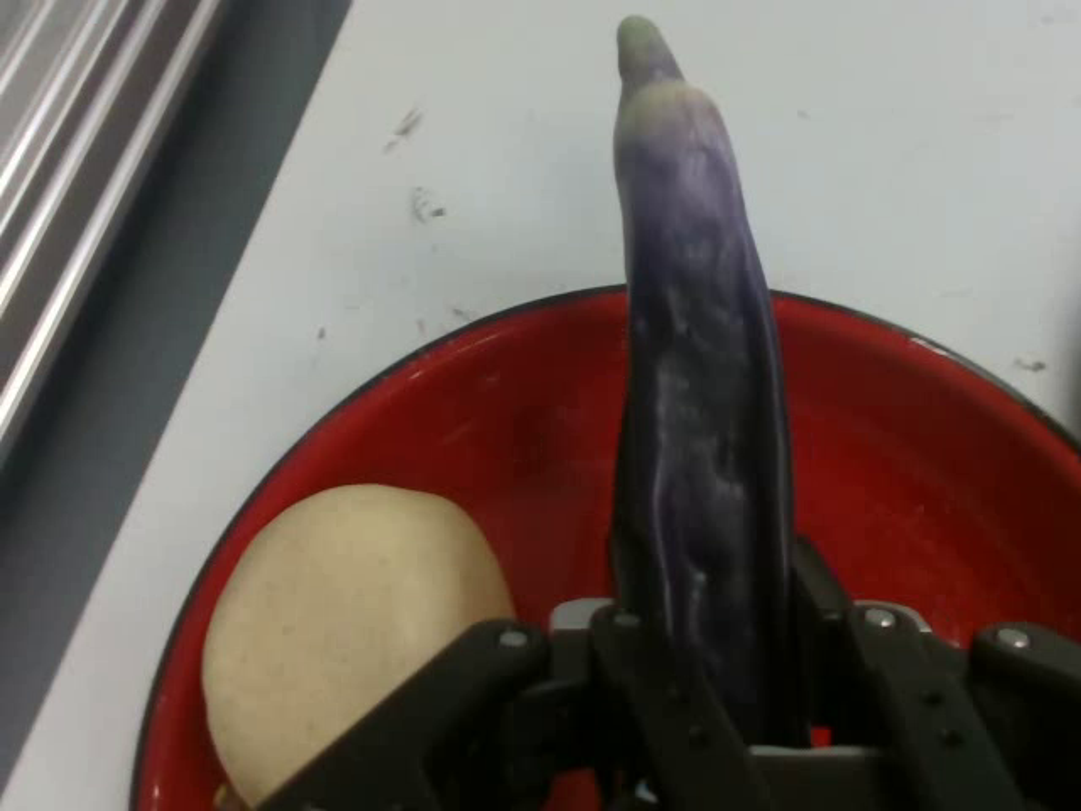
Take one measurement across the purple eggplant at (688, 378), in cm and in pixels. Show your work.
True size ≈ 2.4 cm
Endpoints: (629, 381), (781, 375)
Size in the image = sqrt((781 - 629)^2 + (381 - 375)^2) = 152 px
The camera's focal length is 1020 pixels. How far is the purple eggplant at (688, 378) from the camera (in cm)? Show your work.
Depth = focal length * true size / size in the image = 1020 * 2.4 / 152 = 16.1 cm
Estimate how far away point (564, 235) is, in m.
0.327
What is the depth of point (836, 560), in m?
0.262
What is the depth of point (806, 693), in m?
0.149
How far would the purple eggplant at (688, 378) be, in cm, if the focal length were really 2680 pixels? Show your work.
Depth = focal length * true size / size in the image = 2680 * 2.4 / 152 = 42.3 cm
